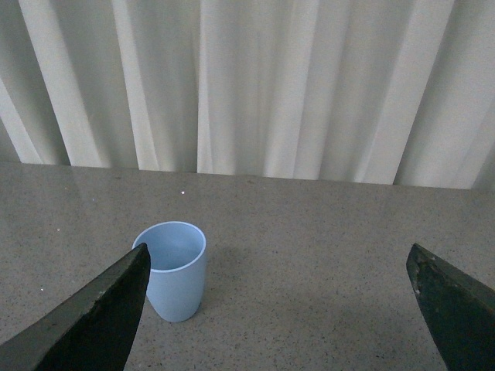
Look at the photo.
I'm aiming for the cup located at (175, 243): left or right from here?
left
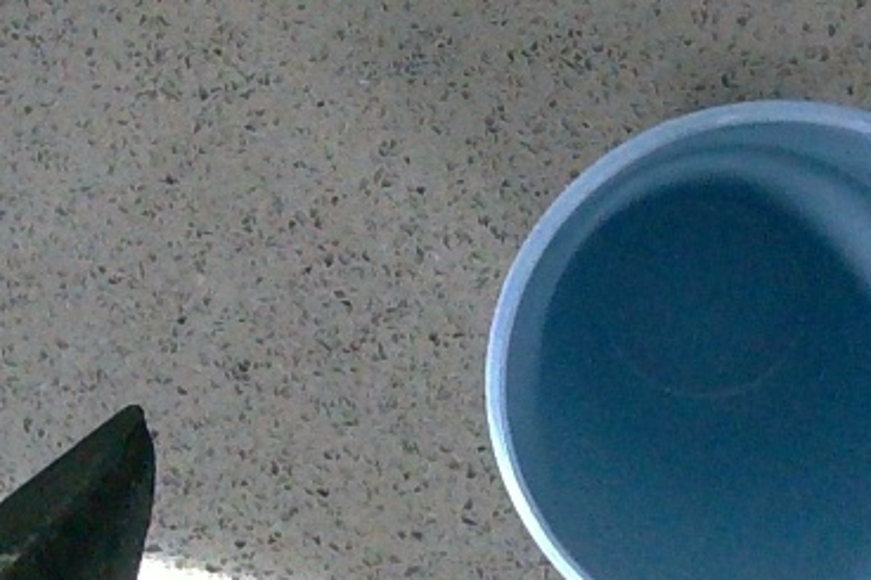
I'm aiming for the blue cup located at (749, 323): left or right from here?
right
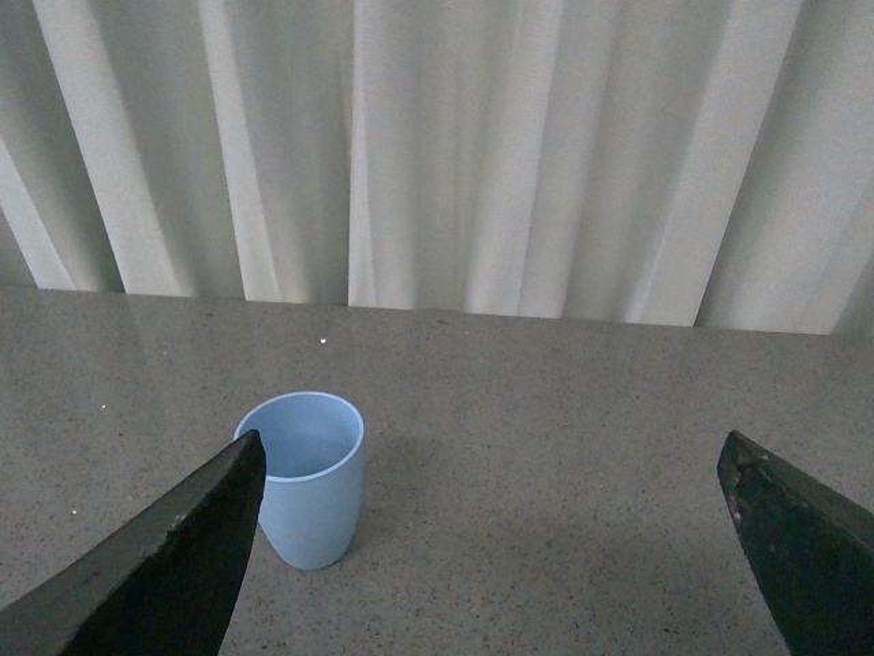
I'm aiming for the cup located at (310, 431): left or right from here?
left
